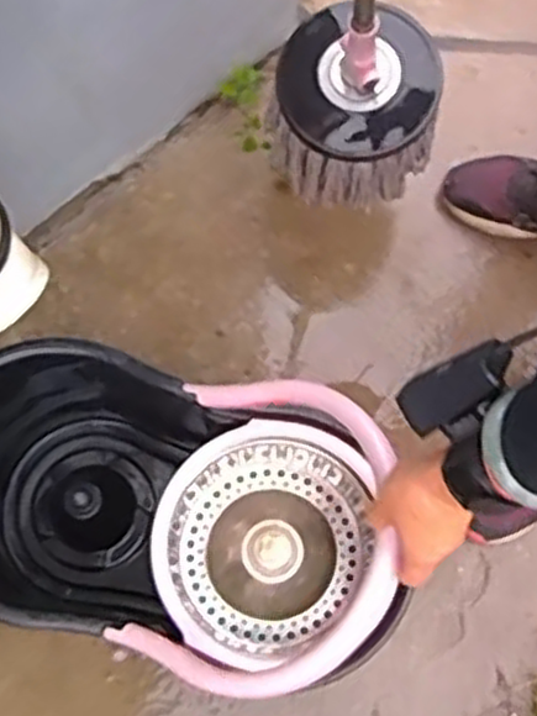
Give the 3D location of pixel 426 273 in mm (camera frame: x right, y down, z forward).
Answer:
(192, -102, 1085)

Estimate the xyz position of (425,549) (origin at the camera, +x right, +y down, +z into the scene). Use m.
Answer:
(0.102, 0.125, 0.574)

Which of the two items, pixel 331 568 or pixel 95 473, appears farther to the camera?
pixel 95 473

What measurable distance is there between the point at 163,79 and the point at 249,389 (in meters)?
0.429

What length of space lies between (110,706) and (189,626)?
224 mm

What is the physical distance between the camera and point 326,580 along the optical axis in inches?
33.56

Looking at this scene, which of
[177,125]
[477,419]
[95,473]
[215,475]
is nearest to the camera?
[477,419]

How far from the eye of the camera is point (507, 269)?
1094mm

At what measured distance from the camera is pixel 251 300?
41.18 inches

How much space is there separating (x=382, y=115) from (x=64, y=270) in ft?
1.343

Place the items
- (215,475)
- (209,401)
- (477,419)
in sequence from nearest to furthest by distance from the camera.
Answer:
(477,419)
(209,401)
(215,475)

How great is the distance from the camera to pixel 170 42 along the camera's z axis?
0.956 metres

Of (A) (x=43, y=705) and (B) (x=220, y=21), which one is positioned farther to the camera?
(B) (x=220, y=21)

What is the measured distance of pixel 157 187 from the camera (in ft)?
3.564

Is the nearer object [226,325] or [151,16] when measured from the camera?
[151,16]

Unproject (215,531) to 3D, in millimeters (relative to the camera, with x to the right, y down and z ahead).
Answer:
(-53, 172, 875)

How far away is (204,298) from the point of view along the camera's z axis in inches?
41.16

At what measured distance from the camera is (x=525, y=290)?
109.4 cm

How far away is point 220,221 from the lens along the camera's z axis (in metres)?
1.082

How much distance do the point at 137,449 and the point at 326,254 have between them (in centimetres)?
31.6

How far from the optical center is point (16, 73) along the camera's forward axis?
2.732 ft

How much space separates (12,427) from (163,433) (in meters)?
0.166

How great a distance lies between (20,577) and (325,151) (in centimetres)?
54.0
